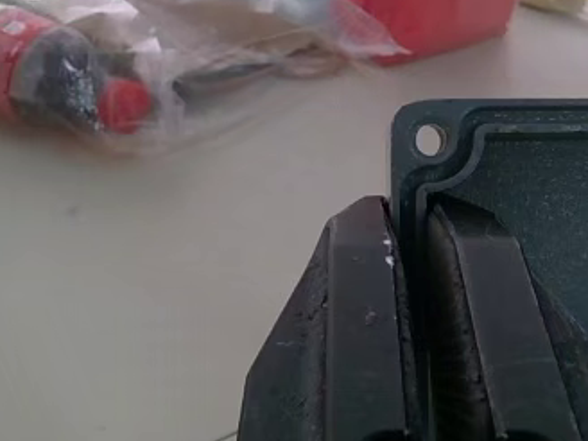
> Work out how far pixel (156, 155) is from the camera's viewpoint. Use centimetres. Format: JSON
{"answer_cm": 39.7}
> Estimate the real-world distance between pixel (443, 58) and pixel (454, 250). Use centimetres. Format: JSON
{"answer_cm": 50.8}
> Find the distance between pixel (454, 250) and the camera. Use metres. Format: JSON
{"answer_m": 0.076}
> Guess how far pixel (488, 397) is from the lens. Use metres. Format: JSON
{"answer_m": 0.060}
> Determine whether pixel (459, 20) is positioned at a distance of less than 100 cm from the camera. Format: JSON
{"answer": true}
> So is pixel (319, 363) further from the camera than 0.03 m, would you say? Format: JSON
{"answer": true}
